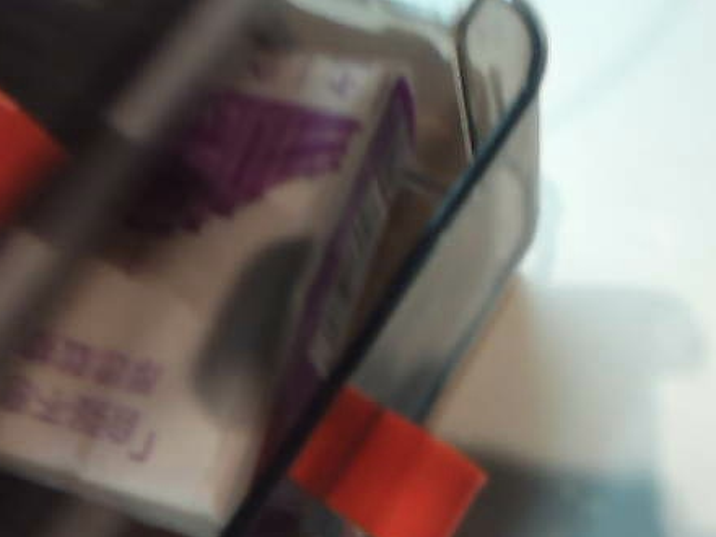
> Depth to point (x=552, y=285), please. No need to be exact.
9 inches, roughly.
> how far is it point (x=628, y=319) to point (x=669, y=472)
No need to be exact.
approx 2 inches
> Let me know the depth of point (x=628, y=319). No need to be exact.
I'd say 9 inches.
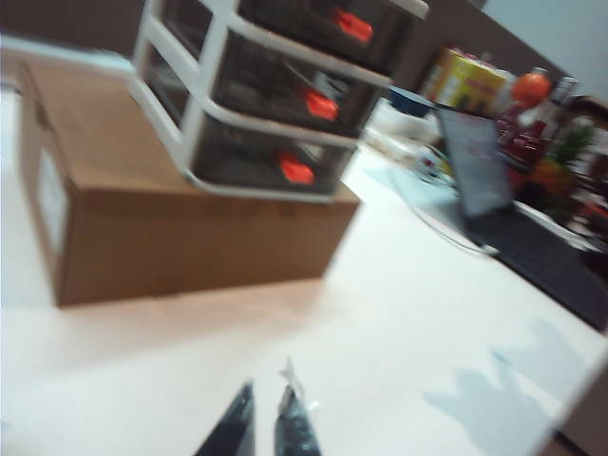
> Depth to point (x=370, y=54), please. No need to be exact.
12 inches, roughly.
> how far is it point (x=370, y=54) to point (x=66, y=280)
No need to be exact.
approx 10 inches
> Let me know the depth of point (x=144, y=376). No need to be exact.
I'd say 10 inches.
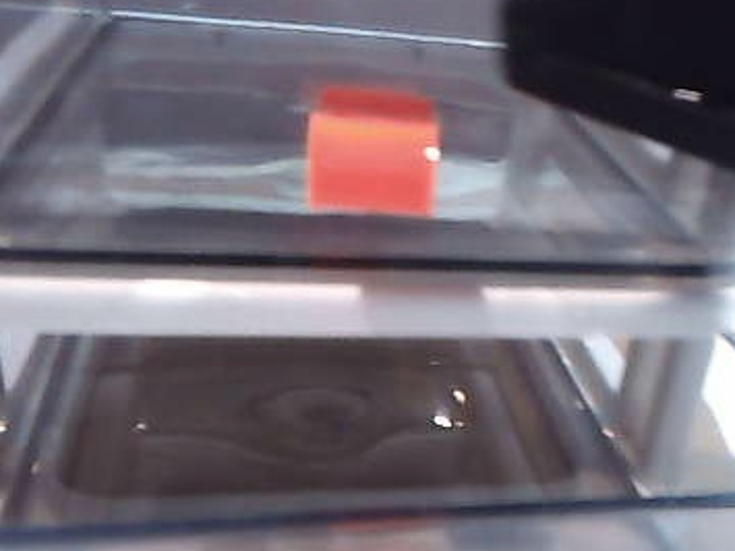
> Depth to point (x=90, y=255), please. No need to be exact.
5 inches, roughly.
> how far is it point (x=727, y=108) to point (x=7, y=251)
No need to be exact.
approx 4 inches
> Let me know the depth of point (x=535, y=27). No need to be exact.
I'd say 5 inches.
